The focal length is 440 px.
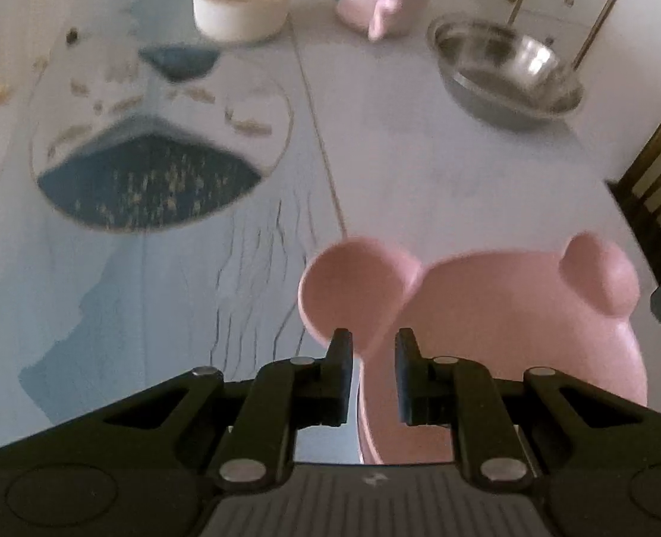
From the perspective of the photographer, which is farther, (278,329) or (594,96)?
(594,96)

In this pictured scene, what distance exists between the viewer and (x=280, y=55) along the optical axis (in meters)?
0.438

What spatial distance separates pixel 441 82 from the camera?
45.7 cm

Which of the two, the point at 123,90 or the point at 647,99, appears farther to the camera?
the point at 647,99

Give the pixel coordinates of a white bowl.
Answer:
(242, 3)

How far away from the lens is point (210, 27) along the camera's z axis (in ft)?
1.350

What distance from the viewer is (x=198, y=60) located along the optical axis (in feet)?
1.364

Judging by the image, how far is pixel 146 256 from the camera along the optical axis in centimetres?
29.6

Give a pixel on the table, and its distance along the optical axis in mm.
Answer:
[438,170], 381 mm

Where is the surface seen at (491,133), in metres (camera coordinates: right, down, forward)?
(0.165, -0.138, 0.421)

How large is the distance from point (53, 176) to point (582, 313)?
0.423 meters

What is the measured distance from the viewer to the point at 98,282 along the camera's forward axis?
0.918 ft

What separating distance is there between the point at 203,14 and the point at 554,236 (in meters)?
0.414

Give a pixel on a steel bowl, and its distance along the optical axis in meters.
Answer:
(504, 72), 0.470 meters

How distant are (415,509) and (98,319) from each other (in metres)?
0.270

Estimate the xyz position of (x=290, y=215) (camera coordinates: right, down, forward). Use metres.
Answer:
(-0.030, -0.039, 0.332)

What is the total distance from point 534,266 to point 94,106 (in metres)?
0.403

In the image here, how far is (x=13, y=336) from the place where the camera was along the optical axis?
0.810 feet

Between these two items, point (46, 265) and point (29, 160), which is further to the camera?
point (29, 160)

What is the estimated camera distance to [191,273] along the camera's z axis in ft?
0.970
